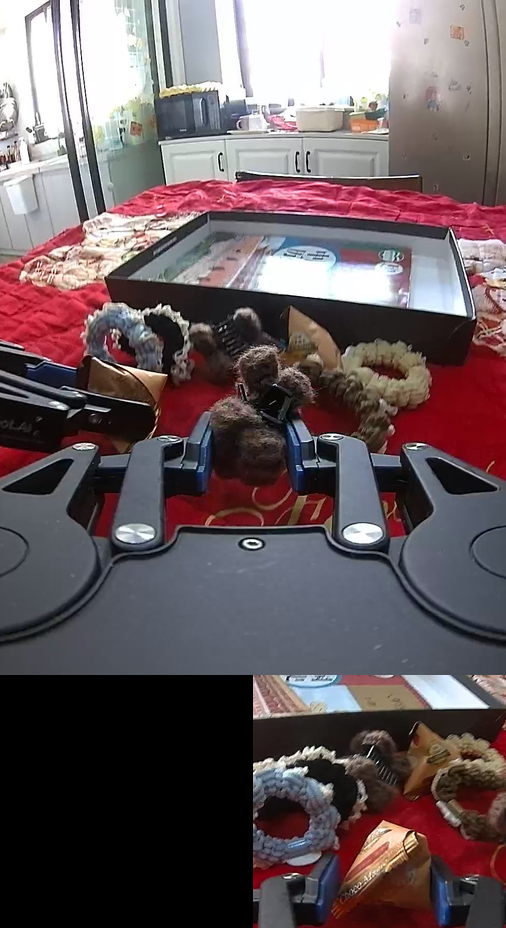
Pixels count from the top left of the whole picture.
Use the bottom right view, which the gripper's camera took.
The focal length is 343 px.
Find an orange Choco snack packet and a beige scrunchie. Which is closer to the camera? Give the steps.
Orange Choco snack packet: pixel (386, 876), depth ~ 13.1 cm
Beige scrunchie: pixel (470, 774), depth ~ 24.9 cm
Depths: 13.1 < 24.9
Answer: orange Choco snack packet
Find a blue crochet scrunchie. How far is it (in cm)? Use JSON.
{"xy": [280, 817], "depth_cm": 21.3}
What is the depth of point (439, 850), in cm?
21.9
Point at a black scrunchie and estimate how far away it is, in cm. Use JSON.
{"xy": [329, 780], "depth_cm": 19.6}
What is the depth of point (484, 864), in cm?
21.7
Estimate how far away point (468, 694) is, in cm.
37.8
